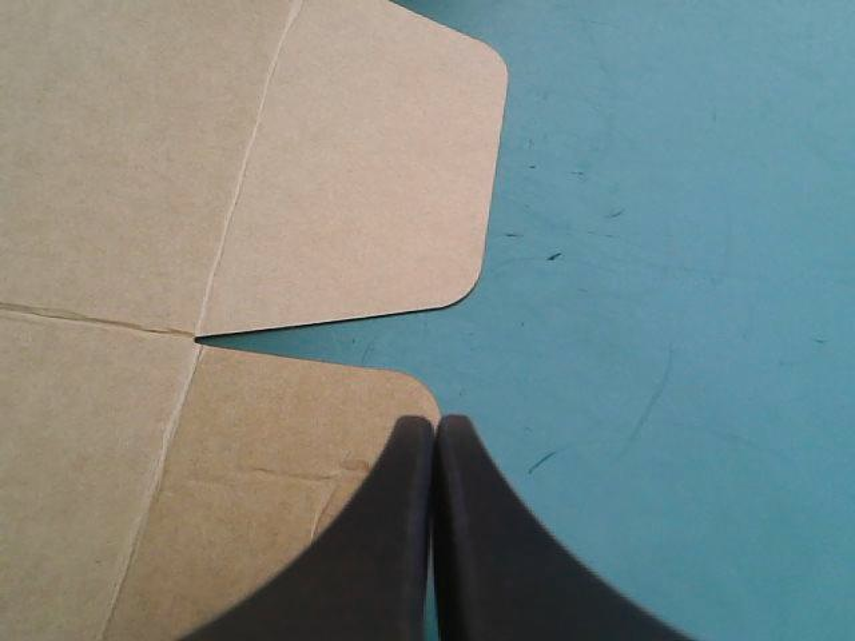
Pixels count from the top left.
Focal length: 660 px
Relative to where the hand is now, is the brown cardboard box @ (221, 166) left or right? left
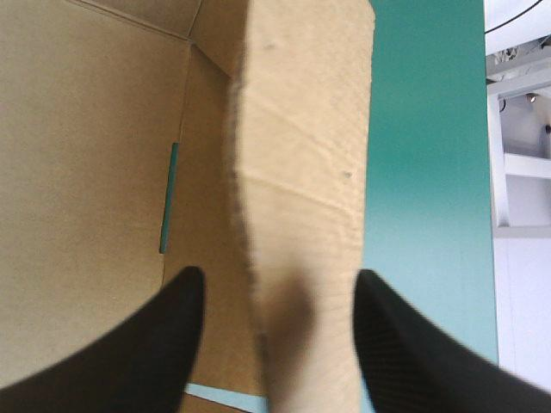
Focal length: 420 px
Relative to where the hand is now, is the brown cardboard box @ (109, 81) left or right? left
